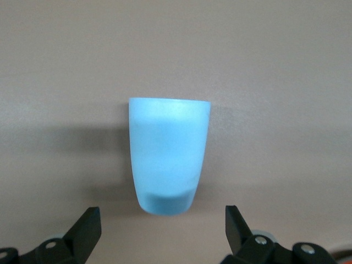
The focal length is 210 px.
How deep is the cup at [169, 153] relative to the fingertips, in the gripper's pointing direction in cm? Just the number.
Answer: 2.1
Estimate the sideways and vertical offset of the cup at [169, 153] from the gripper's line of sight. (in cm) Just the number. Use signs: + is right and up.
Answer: +0.4, +4.0
